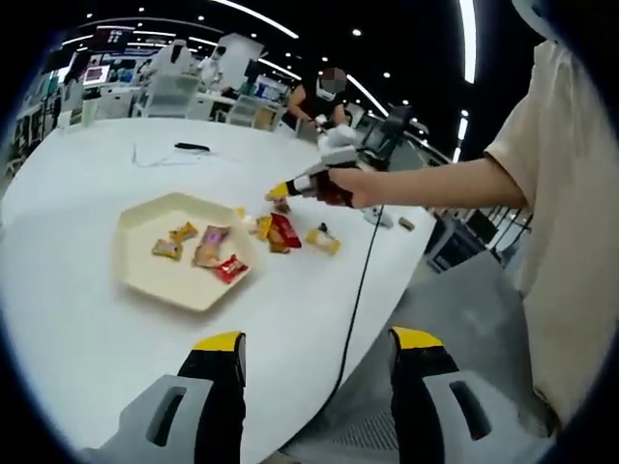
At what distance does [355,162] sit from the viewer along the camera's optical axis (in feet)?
1.159

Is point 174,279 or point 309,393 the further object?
point 174,279

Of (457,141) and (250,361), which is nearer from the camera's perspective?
(250,361)

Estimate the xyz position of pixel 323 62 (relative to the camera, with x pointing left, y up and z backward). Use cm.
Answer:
(-26.1, 452.1, -388.6)

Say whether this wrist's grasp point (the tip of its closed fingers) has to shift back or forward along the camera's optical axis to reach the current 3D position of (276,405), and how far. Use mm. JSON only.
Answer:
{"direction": "forward", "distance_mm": 27}

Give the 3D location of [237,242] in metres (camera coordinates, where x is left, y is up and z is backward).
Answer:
(0.114, -0.008, -0.295)

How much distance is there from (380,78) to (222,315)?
5.515 meters

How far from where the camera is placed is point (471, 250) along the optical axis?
2.381 metres

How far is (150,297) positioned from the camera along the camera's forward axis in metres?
0.172

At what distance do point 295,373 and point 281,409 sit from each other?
0.156 feet

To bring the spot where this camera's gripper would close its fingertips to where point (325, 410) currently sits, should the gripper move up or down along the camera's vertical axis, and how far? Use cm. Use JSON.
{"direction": "down", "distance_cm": 14.1}

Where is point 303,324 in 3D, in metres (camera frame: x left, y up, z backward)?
(0.013, -0.115, -0.252)

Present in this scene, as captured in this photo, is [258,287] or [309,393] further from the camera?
[258,287]

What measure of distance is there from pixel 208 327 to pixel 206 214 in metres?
0.193

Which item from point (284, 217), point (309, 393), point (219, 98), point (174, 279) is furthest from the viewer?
point (219, 98)

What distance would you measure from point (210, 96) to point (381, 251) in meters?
3.252

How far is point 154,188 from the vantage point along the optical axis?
12.16 inches

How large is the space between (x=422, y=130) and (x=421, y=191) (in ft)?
19.663

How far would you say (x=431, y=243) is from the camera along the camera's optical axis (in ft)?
9.861

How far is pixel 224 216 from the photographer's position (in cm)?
31.6

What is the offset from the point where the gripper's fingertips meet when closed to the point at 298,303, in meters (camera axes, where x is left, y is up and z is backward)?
(0.019, -0.043, -0.154)

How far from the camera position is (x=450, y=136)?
411.2cm

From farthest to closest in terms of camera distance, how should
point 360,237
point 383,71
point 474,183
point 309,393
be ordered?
1. point 383,71
2. point 360,237
3. point 474,183
4. point 309,393

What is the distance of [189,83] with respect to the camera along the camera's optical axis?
112.8 cm

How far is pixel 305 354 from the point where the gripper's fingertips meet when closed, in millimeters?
130

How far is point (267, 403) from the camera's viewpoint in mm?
150

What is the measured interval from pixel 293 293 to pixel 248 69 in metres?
4.075
